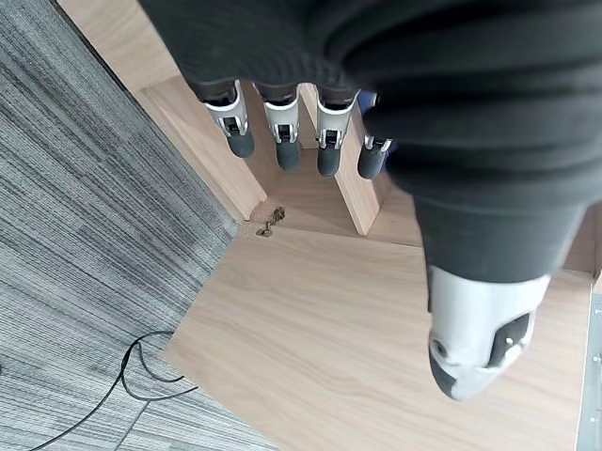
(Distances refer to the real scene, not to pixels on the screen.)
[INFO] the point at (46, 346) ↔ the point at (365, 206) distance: 69.8 centimetres
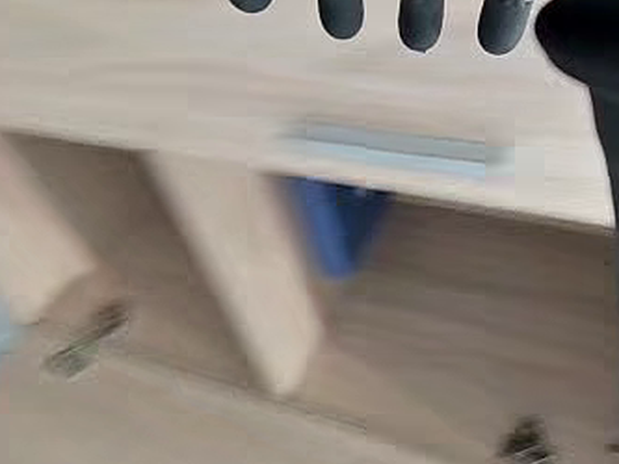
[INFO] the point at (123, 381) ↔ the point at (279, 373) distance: 17.8 centimetres
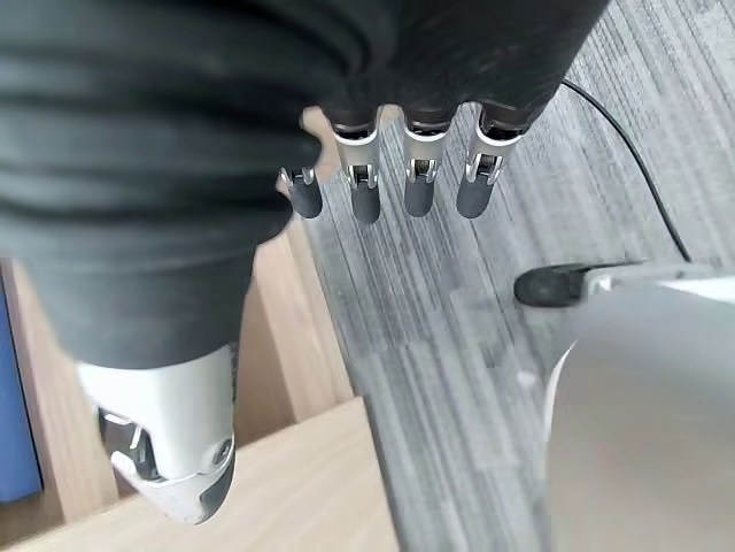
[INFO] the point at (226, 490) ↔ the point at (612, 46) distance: 73.6 centimetres
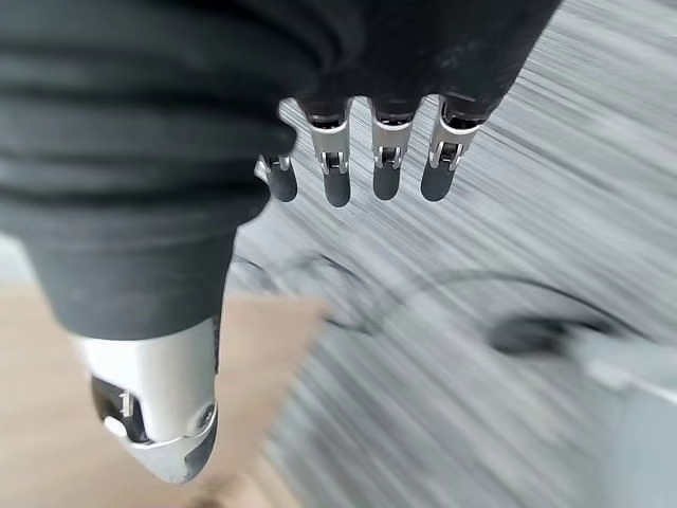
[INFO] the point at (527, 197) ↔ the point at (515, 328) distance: 22.8 centimetres
